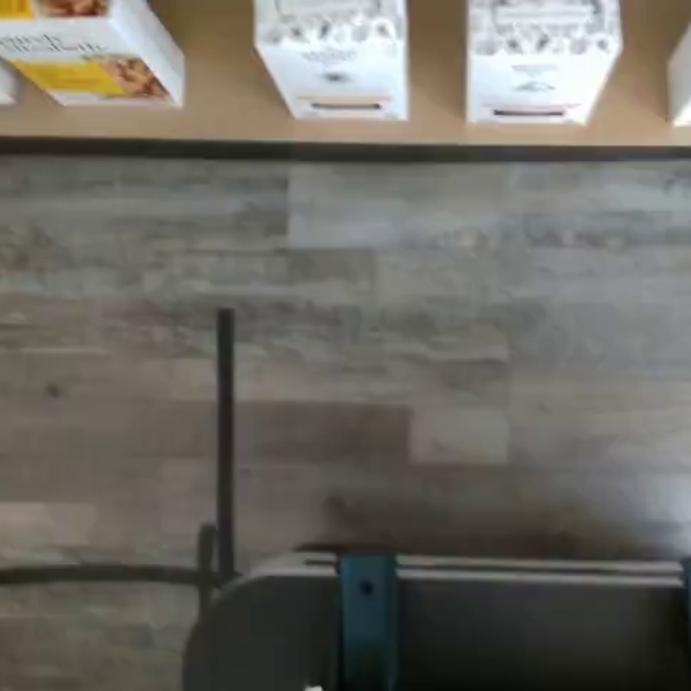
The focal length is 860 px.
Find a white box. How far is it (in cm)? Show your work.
Position in the image: (334, 53)
Edge pixels: (264, 60), (406, 60)
Apparent size = 406 - 264 = 142 px
True size ≈ 12.4 cm
Distance = focal length * true size / apparent size = 860 * 12.4 / 142 = 75.1 cm
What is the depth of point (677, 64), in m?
0.840
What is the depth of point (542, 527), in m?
0.927
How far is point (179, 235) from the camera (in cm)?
98.7
